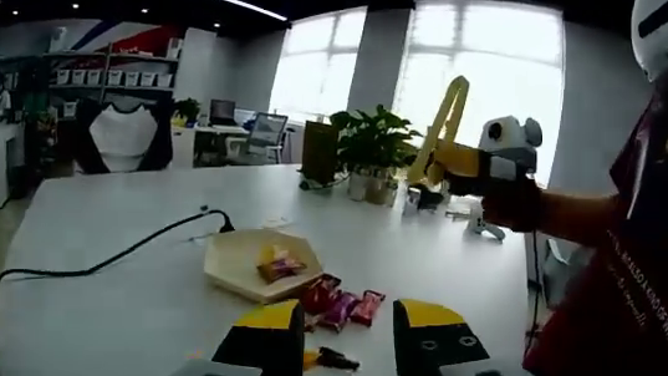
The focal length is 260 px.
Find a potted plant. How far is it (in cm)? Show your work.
Location: (375, 148)
Edge pixels: (372, 114), (388, 200)
Apparent size = sqrt((388 - 372)**2 + (200 - 114)**2) = 87 px
Real size ~ 34.5 cm
Distance from the camera = focal length * real size / apparent size = 260 * 34.5 / 87 = 103.1 cm
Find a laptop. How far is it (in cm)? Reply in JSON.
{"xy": [223, 108], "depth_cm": 287.4}
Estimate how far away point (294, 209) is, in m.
0.749
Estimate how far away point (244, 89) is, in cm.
440.2
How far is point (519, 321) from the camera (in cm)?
36.1
